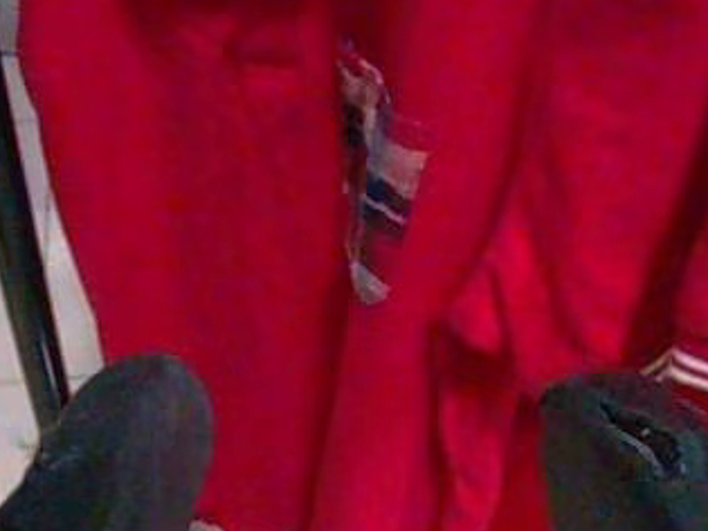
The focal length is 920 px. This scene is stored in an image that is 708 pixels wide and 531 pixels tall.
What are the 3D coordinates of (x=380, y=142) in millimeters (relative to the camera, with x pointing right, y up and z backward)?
(10, 45, -347)

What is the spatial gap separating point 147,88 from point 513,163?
182mm

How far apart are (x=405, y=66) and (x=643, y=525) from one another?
0.26 m

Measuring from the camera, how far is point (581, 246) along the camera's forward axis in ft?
1.07

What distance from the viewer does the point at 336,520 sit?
1.620 ft

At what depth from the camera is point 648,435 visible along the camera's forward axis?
0.08 metres

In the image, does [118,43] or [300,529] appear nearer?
[118,43]

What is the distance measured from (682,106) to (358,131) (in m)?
0.12

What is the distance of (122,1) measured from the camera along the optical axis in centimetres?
39.5

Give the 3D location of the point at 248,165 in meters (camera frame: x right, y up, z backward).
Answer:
(-0.048, 0.045, -0.416)

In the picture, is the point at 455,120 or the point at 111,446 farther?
the point at 455,120

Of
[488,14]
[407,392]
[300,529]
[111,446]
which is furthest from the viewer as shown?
[300,529]

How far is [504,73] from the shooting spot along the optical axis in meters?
0.31

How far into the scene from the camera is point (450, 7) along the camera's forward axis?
0.30 meters

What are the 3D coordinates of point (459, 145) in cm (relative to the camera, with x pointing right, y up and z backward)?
(3.7, 4.2, -32.9)

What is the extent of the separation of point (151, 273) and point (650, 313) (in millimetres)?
263

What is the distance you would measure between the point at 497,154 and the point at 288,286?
158 millimetres

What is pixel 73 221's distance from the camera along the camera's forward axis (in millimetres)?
467

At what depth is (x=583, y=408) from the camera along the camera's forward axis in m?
0.09

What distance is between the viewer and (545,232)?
0.33 metres

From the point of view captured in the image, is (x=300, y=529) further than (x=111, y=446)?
Yes

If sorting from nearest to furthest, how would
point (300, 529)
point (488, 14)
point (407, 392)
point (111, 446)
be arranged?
point (111, 446) < point (488, 14) < point (407, 392) < point (300, 529)

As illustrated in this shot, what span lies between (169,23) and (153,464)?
34.2 cm
